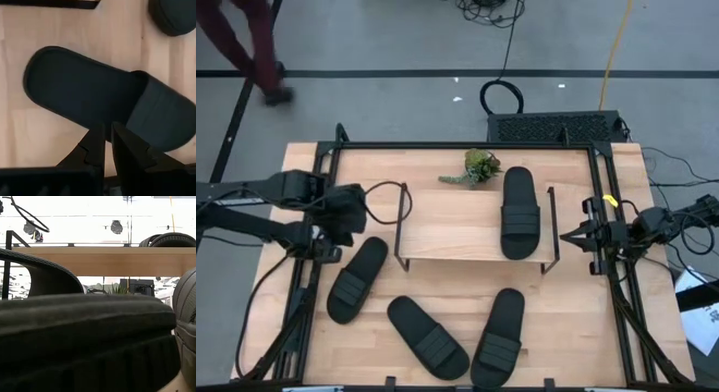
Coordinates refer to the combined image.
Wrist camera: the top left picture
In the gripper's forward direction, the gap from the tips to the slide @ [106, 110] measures 6.0 in.
